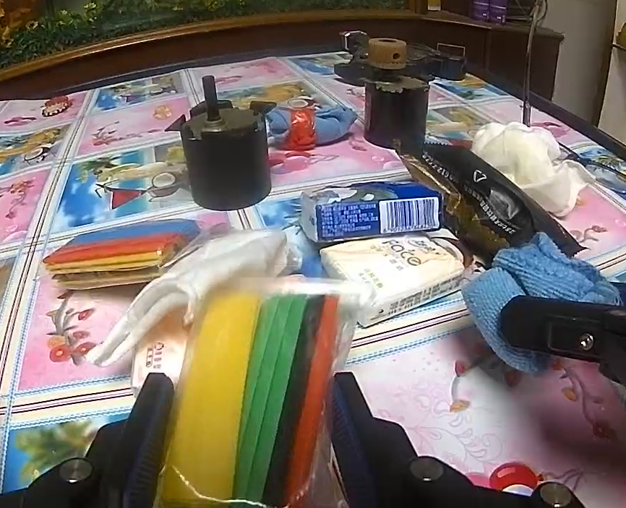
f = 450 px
Check: the point at <118, 188> nearer than 70 cm to camera? Format: JSON
Answer: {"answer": true}
Which one's nearer, the point at <324, 396> or the point at <86, 208>? Format: JSON
Answer: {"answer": "point at <324, 396>"}
Estimate the camera's range to the point at <405, 418>. [cm] Format: JSON
Answer: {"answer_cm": 17.3}
Is the point at <172, 446> less than 20 cm away from where the picture was taken? Format: JSON
Answer: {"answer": true}
is the point at <316, 58> behind the point at <163, 29> depth-wise
Format: JSON
Answer: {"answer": false}
Checking: how far is the point at <316, 58> from the point at <324, 396> (cm)? Format: JSON
Answer: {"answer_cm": 65.6}
